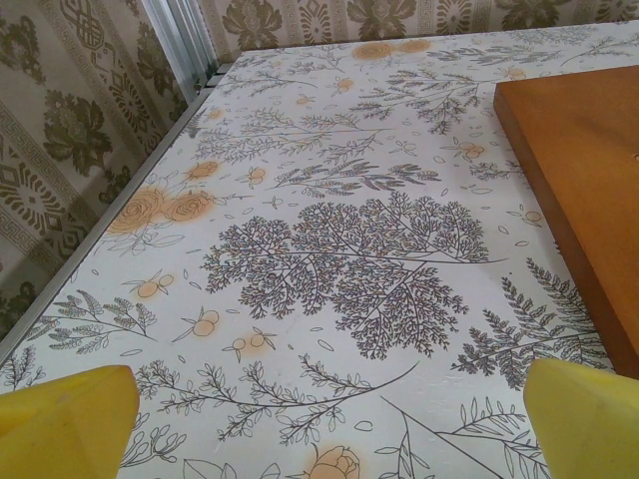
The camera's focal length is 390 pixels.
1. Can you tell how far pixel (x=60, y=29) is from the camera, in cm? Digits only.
30.5
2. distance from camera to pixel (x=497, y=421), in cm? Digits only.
14.5
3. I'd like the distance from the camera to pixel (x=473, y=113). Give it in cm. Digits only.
28.2
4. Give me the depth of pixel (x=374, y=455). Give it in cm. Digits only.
14.4
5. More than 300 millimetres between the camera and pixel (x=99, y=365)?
no
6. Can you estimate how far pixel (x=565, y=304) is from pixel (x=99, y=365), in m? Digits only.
0.221
